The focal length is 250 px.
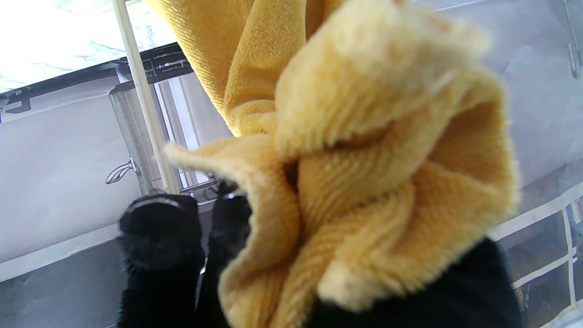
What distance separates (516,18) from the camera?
0.589 meters

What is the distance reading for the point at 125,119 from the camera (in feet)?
1.665

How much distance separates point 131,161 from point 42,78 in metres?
0.208

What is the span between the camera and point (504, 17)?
0.583 metres

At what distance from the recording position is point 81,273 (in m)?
0.486

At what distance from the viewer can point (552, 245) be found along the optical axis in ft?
2.165

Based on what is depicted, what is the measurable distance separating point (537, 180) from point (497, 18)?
16.60 inches

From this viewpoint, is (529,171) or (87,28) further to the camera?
(529,171)

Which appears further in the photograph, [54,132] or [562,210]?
[562,210]

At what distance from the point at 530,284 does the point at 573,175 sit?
0.327 meters

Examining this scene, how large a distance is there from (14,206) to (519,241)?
3.689 ft

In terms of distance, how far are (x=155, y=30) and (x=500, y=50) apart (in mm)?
755

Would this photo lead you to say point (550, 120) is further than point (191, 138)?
Yes

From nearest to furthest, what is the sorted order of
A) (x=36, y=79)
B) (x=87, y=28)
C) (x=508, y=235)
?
(x=87, y=28) < (x=36, y=79) < (x=508, y=235)

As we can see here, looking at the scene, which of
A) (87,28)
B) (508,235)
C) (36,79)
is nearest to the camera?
(87,28)

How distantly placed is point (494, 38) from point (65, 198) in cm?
99.4

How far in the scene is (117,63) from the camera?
0.487 meters

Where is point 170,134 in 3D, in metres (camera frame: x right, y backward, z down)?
(-0.241, -0.523, -0.069)

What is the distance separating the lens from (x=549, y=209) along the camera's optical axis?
65.3 centimetres

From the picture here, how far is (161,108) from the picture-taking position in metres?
0.525

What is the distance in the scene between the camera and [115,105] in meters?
0.500

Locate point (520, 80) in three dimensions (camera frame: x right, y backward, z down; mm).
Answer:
(581, -601, -214)

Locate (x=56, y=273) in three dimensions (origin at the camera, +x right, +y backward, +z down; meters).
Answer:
(-0.437, -0.470, 0.203)
